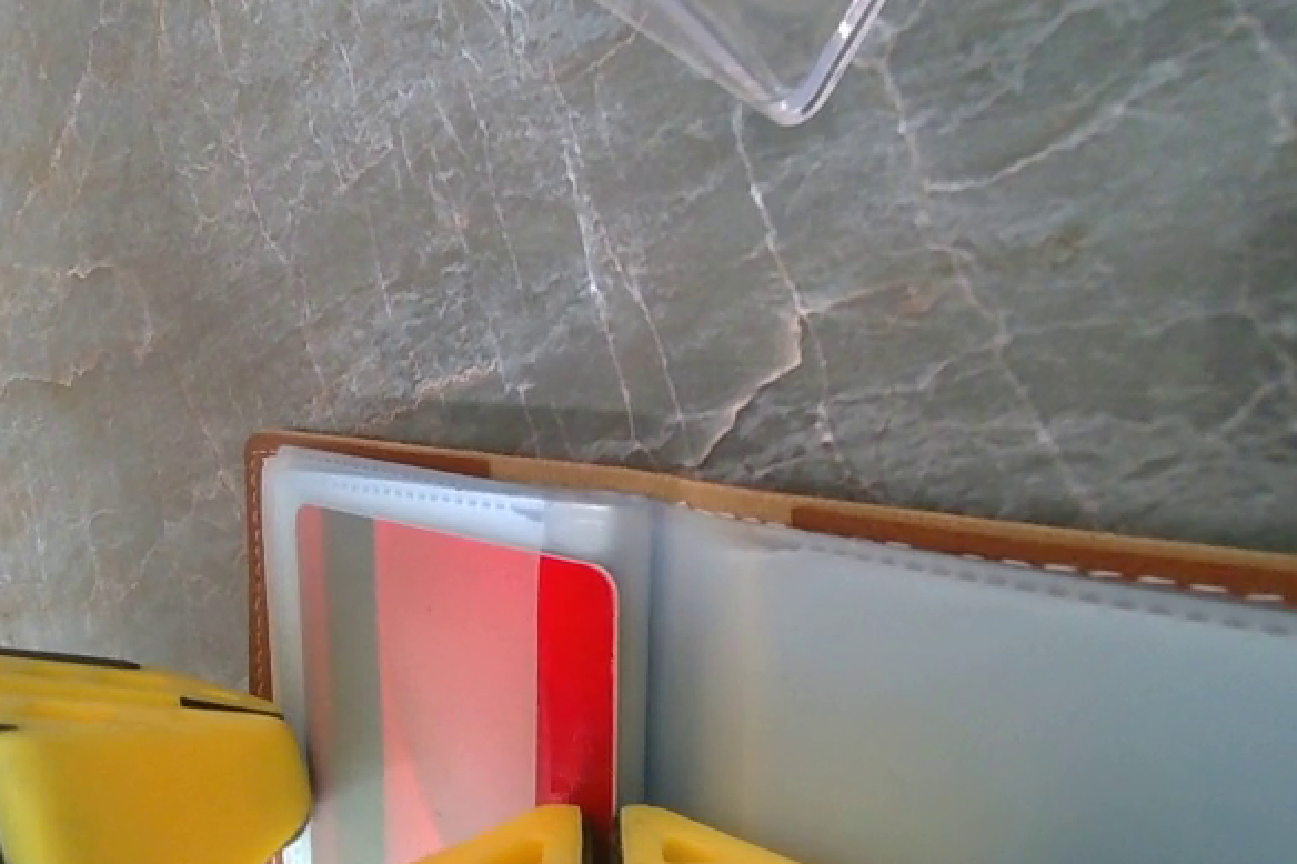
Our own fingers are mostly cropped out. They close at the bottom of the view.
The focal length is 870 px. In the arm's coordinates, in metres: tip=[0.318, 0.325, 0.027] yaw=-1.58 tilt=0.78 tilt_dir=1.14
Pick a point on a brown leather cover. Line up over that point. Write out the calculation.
Brown leather cover: at (1227, 571)
Spot straight below the gripper: (665, 814)
Error right in the picture: about 0.051 m
Error up in the picture: about 0.036 m
Picture right, in the arm's axes = (cos(yaw), sin(yaw)) = (cos(-1.58), sin(-1.58)) = (-0.009, -1.000)
Picture up, in the arm's axes = (-sin(yaw), cos(yaw)) = (1.000, -0.009)
Move = error right * picture right + error up * picture up = 0.051 * (-0.009, -1.000) + 0.036 * (1.000, -0.009) = (0.036, -0.051) m
Target = tip + move = (0.318, 0.325) + (0.036, -0.051) = (0.354, 0.274) m
Distance to move = sqrt(0.036^2 + (-0.051)^2) = 0.062 m
Lined up before the move (within 0.02 m)? 0.062 >= 0.02, so no
